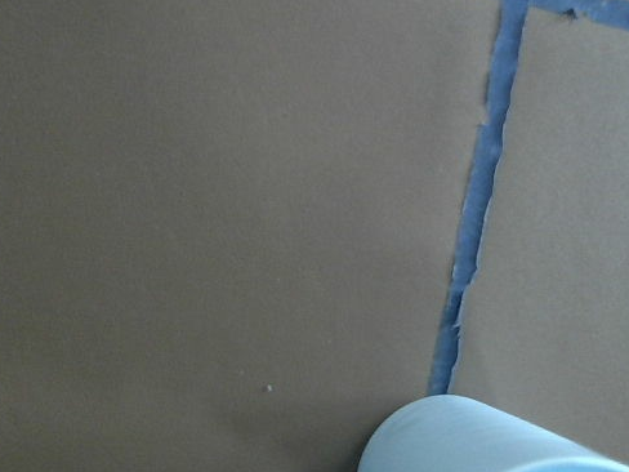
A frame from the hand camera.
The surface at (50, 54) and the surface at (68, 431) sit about 11.7 centimetres from each other.
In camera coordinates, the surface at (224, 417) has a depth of 19.7 centimetres.
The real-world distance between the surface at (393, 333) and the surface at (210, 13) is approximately 11.9 centimetres.
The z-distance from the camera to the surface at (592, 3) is 20.3 centimetres.
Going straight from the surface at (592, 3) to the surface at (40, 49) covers 18.2 centimetres.
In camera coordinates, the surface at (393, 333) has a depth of 20.1 centimetres.
